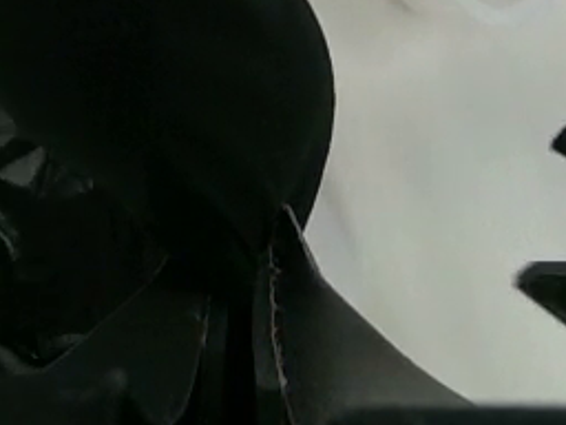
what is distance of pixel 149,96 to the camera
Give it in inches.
Approx. 4.9 inches
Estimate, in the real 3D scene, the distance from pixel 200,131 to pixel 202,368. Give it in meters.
Approx. 0.052 meters
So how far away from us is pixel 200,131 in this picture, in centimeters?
Approx. 12.6 centimeters
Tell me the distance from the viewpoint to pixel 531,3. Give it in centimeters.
Approx. 51.7 centimeters
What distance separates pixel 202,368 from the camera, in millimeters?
Approx. 82 millimeters
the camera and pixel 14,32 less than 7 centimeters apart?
No
